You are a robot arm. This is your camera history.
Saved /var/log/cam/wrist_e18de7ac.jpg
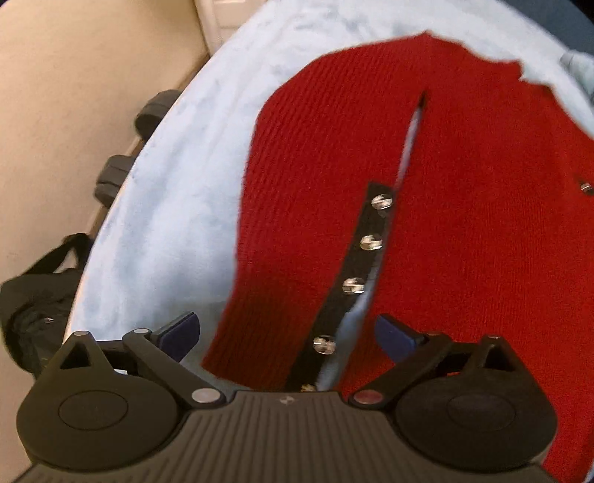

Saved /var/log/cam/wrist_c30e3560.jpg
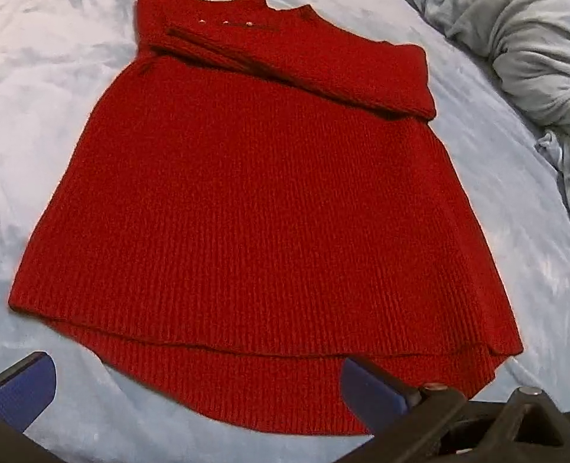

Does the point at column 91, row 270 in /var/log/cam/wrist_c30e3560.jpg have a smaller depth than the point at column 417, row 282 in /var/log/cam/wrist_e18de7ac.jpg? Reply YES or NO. NO
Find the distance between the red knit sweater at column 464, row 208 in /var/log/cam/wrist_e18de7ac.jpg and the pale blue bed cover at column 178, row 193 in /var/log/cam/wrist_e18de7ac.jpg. 0.247 m
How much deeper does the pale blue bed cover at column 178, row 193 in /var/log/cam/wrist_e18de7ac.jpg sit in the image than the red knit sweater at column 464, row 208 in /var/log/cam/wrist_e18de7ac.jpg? 0.032 m
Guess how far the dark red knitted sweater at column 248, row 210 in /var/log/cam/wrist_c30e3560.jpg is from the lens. 0.413 m
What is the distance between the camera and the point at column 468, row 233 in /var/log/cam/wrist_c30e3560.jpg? 0.495 m
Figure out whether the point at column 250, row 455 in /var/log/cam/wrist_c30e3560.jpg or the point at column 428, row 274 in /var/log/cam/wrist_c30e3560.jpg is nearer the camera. The point at column 250, row 455 in /var/log/cam/wrist_c30e3560.jpg
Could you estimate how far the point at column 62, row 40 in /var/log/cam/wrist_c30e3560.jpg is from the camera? 0.494 m
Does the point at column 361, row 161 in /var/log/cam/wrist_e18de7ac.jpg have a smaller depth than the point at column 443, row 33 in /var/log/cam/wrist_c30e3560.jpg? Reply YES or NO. YES
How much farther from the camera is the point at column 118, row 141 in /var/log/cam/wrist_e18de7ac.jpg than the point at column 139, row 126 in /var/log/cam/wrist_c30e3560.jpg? 0.211 m
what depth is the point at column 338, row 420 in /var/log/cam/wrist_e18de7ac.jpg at 0.053 m
